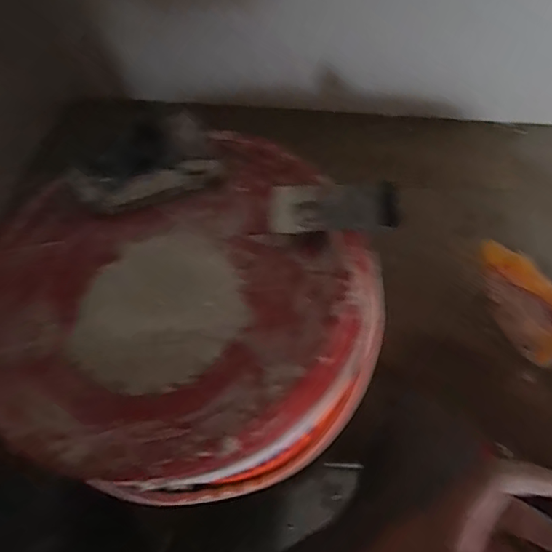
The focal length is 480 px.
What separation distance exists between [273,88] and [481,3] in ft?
1.51

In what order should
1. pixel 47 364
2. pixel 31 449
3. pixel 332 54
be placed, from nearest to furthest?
1. pixel 31 449
2. pixel 47 364
3. pixel 332 54

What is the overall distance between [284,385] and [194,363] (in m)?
0.07

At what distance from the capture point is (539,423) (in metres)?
0.68

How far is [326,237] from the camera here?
39.9 cm

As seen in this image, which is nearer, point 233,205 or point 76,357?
point 76,357

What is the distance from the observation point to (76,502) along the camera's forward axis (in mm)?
949

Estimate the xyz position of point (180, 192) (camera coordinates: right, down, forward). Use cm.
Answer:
(-8.4, -7.7, 45.3)

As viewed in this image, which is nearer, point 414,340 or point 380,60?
point 414,340

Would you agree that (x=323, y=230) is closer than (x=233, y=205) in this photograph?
Yes

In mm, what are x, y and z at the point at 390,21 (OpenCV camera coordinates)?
(229, -514, 905)

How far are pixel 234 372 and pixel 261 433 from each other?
0.05m

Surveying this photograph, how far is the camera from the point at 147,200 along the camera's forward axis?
45.0 centimetres

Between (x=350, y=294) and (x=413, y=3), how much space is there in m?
0.79

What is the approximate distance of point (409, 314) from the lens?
0.80 meters

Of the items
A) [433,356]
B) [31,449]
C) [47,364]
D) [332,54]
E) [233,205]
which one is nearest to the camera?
[31,449]

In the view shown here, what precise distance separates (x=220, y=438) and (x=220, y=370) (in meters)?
0.05

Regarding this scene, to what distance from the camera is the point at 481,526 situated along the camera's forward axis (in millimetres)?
247

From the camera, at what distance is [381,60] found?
96.7cm

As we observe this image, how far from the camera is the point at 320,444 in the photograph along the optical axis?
0.48 metres

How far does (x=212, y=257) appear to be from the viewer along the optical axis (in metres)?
0.41

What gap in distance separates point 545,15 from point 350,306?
2.941 ft

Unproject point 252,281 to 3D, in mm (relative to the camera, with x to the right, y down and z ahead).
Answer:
(-16, 4, 395)
